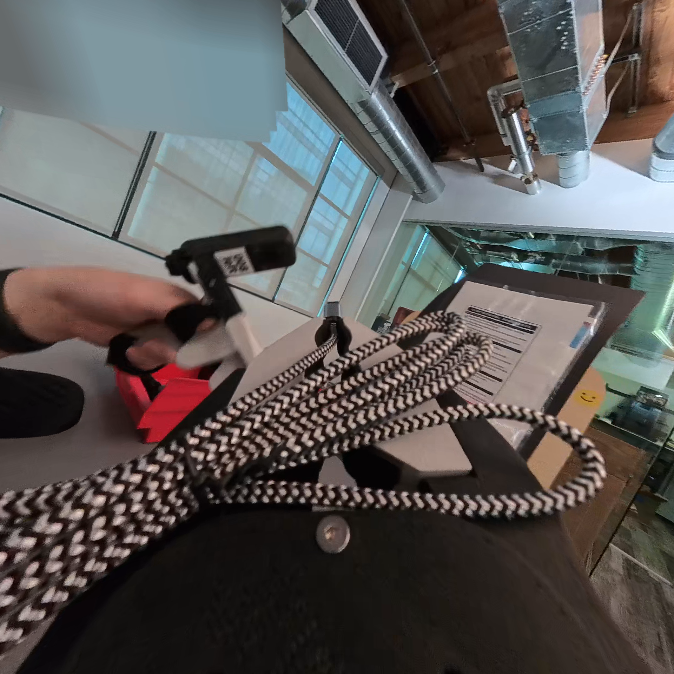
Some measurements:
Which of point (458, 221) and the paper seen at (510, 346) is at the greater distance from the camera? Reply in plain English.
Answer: Between the paper seen at (510, 346) and point (458, 221), the one that lies farther from the camera is point (458, 221).
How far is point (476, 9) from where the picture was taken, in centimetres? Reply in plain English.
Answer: Seen from the camera, point (476, 9) lies at a depth of 210 cm.
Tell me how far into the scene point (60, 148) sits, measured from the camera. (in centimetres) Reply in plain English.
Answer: The camera is separated from point (60, 148) by 198 cm.
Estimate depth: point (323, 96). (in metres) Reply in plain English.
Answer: In this image, the depth of point (323, 96) is roughly 2.87 m.
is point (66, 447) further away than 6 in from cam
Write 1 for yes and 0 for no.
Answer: 1
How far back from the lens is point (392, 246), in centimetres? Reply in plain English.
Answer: The camera sees point (392, 246) at a depth of 390 cm.
